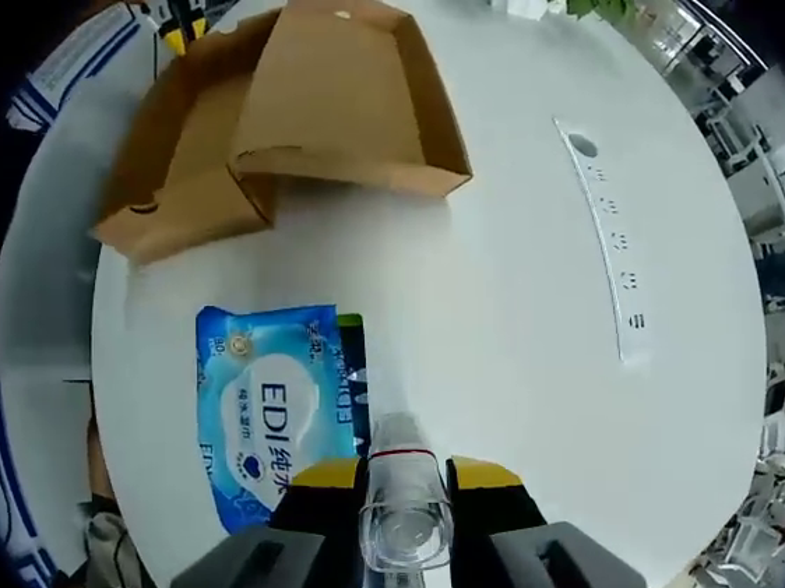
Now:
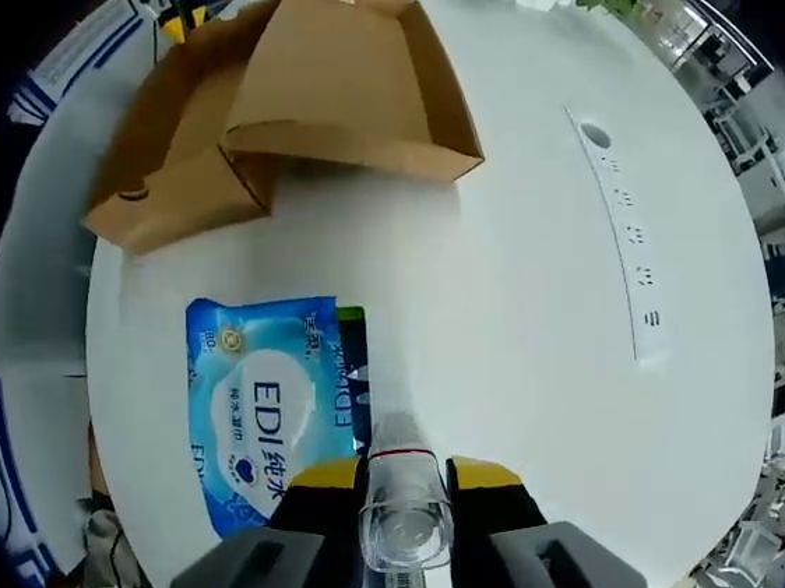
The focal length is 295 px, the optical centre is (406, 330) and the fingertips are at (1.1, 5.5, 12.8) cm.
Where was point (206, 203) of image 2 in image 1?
[213, 217]
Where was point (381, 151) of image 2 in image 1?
[375, 170]
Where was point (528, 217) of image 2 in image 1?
[516, 227]
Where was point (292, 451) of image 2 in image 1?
[298, 447]
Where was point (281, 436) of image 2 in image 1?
[287, 433]
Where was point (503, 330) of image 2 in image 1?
[492, 335]
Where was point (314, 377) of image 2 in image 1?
[318, 379]
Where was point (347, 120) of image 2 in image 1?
[346, 142]
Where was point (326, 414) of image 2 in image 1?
[328, 412]
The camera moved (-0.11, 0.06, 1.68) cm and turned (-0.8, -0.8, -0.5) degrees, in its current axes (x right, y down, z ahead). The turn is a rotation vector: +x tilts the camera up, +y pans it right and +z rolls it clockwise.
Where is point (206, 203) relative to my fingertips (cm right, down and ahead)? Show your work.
Match in image 1: (213, 217)
Lens distortion: too large to triangulate
Estimated depth ~ 15.8 cm
Right of the camera ~ -14.1 cm
Down from the camera ~ -8.9 cm
From the fingertips = (right, down, depth) - fingertips = (-14.1, -8.9, 15.8) - (1.1, 5.5, 12.8) = (-15.2, -14.4, 3.0) cm
Between the fingers? no
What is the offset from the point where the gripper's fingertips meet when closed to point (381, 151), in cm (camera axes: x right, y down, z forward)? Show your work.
Match in image 1: (375, 170)
Lens distortion: too large to triangulate
Estimated depth ~ 14.7 cm
Right of the camera ~ -1.4 cm
Down from the camera ~ -10.3 cm
From the fingertips = (right, down, depth) - fingertips = (-1.4, -10.3, 14.7) - (1.1, 5.5, 12.8) = (-2.5, -15.8, 1.9) cm
Between the fingers? no
